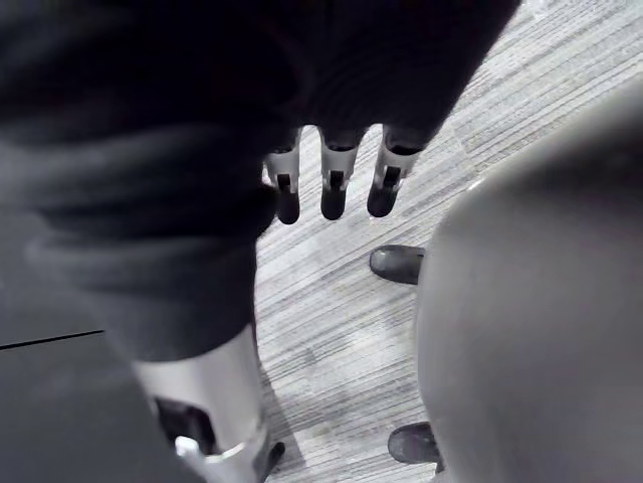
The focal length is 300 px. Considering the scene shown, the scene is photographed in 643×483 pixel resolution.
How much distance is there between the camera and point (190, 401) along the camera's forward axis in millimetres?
70

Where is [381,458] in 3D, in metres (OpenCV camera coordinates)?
(0.136, 0.411, 0.606)

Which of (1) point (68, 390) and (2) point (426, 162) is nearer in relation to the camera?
(1) point (68, 390)

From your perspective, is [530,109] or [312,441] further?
[312,441]

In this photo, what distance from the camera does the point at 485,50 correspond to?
63 mm

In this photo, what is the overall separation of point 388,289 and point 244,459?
55.1cm

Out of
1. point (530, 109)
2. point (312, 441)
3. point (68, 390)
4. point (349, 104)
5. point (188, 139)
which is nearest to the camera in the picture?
point (188, 139)

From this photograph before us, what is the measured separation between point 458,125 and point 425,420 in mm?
566

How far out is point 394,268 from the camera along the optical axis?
58.1cm

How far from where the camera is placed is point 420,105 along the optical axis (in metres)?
0.075

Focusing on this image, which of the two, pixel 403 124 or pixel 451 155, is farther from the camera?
pixel 451 155

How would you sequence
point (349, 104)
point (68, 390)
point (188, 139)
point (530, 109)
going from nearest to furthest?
point (188, 139) < point (349, 104) < point (68, 390) < point (530, 109)

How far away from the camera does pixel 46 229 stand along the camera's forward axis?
5.2cm

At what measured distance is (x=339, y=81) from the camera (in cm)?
6.5

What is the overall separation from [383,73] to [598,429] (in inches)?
6.75

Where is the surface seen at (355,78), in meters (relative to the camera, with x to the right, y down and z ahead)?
(0.009, -0.038, 0.065)

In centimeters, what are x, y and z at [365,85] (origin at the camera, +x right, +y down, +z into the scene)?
(1.1, -3.8, 6.7)

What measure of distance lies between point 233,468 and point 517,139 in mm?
645

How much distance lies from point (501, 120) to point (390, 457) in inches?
26.60

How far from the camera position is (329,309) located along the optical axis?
657 mm

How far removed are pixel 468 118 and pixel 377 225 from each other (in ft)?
0.850

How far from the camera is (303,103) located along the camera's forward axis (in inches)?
2.50

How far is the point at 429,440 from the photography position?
0.547m
